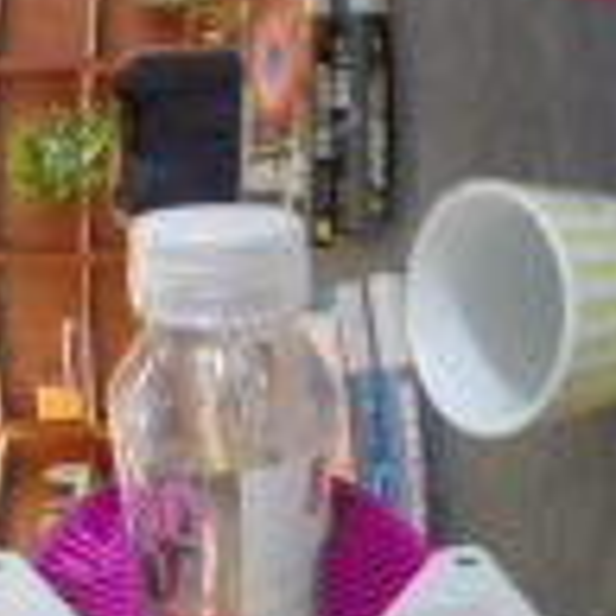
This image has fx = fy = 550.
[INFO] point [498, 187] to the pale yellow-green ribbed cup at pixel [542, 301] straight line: 7.8cm
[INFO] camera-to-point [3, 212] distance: 201.5cm
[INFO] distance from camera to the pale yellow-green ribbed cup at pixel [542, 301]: 21.4cm
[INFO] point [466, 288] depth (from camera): 20.2cm
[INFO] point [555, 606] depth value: 23.2cm
